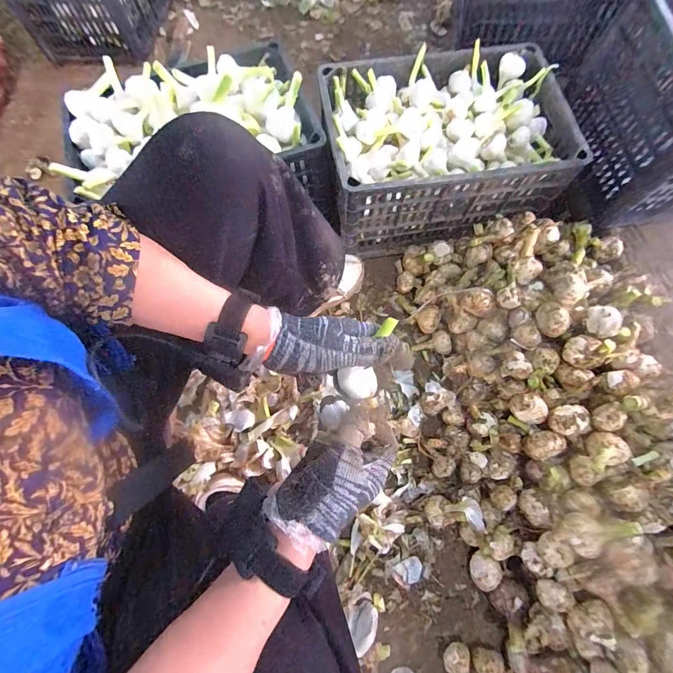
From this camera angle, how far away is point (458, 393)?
0.622m

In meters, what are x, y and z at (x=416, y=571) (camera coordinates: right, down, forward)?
(0.135, 0.396, 0.566)

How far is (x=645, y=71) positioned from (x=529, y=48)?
22.9cm

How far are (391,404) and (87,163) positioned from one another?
70.2 centimetres

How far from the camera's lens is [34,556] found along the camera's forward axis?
0.191 m

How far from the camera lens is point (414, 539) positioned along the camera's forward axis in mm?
587

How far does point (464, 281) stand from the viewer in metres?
0.658

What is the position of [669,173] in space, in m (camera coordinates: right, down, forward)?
(0.502, -0.245, 0.504)

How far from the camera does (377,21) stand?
100.3 centimetres

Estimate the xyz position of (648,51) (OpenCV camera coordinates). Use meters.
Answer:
(0.473, -0.432, 0.508)

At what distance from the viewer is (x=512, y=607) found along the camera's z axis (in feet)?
1.715

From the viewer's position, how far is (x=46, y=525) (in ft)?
0.652

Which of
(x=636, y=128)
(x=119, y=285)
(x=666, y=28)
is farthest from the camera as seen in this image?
(x=636, y=128)

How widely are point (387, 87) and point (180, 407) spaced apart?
744 millimetres

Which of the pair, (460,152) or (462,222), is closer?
(460,152)

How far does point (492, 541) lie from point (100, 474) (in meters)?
0.568

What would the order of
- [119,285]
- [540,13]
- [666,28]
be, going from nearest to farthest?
[119,285] → [666,28] → [540,13]

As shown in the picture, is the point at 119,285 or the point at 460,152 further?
the point at 460,152

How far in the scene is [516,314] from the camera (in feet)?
1.959

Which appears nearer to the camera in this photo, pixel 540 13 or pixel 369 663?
pixel 369 663

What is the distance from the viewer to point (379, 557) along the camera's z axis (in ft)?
1.877

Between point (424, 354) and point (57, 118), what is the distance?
116.2 cm

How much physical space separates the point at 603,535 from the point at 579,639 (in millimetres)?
158
